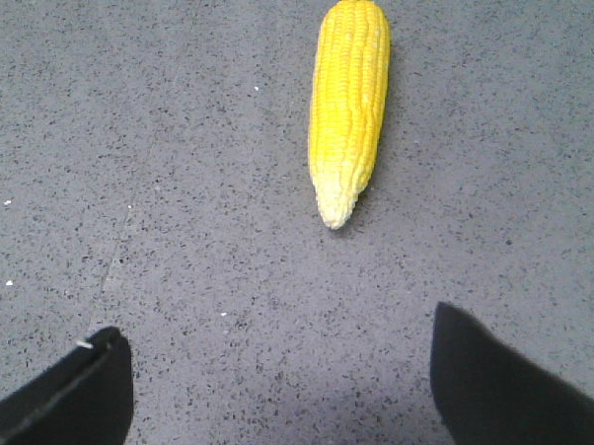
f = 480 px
Gripper needs to go left or right to reach the corn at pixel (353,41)?
Right
Compute the distance along the gripper's forward axis from the finger tips to the corn. Use cm.
25.1 centimeters
The corn relative to the end effector axis, up/down, as seen from the wrist camera, in cm?
Up by 7.1 centimeters
